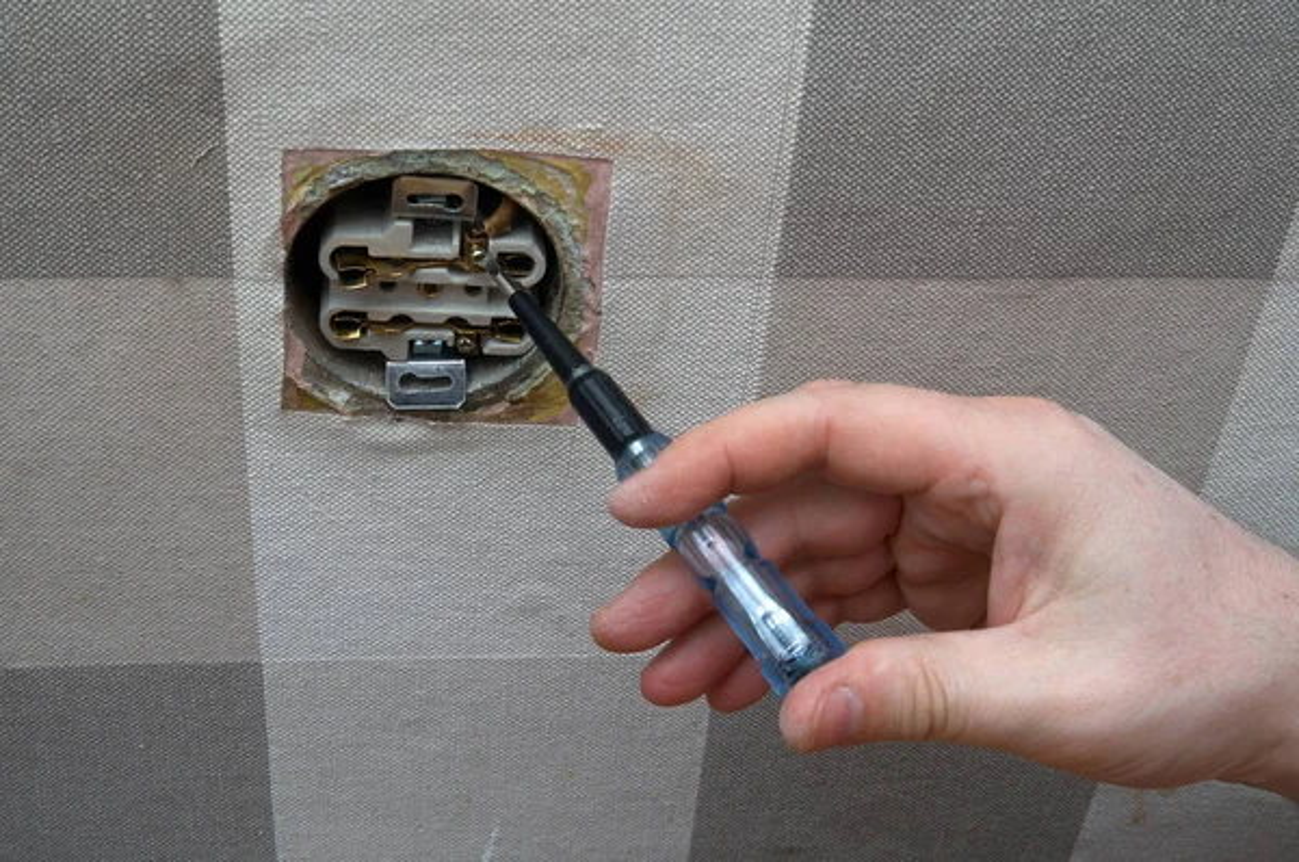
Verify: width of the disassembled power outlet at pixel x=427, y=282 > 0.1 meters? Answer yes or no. no
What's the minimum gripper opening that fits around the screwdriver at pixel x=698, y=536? ~0.016 meters
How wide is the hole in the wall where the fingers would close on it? ~0.069 meters
